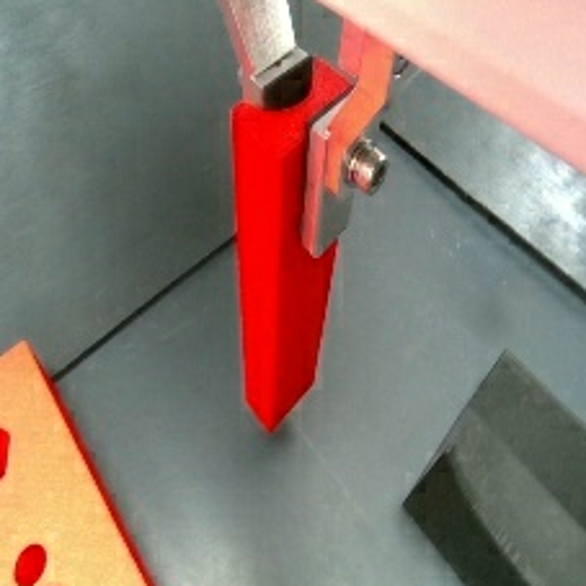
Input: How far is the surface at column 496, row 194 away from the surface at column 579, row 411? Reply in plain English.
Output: Measured in 3D, the distance from the surface at column 496, row 194 to the surface at column 579, row 411 is 16.1 centimeters.
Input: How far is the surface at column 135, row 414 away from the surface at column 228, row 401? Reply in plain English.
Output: Measured in 3D, the distance from the surface at column 135, row 414 to the surface at column 228, row 401 is 6.6 centimeters.
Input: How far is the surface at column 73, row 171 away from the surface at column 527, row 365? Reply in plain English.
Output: Measured in 3D, the distance from the surface at column 73, row 171 to the surface at column 527, row 365 is 36.6 centimeters.
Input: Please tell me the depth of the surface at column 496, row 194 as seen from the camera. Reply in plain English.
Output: Judging by eye, the surface at column 496, row 194 is 39.4 centimeters from the camera.
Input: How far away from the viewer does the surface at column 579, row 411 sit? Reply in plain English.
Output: From where the picture was taken, the surface at column 579, row 411 is about 31.5 centimeters away.
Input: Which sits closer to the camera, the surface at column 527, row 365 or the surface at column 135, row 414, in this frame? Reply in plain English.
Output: Of the surface at column 527, row 365 and the surface at column 135, row 414, the one in front from the camera's view is the surface at column 135, row 414.
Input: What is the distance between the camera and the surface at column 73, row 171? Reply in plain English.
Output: Looking through the camera, the surface at column 73, row 171 is about 28.2 centimeters away.
